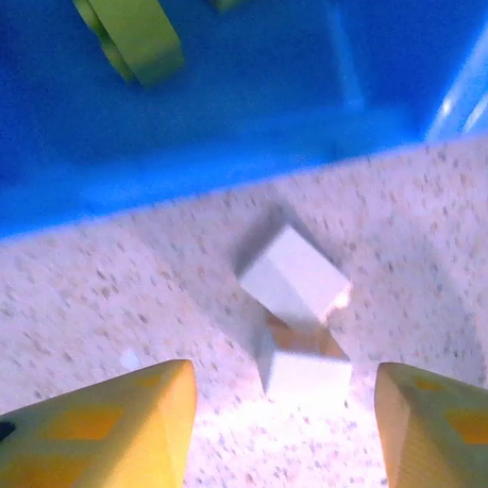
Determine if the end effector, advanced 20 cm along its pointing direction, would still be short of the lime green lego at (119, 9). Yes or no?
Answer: no
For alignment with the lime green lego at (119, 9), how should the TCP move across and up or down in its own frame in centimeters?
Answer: 5.3 left, 7.7 up
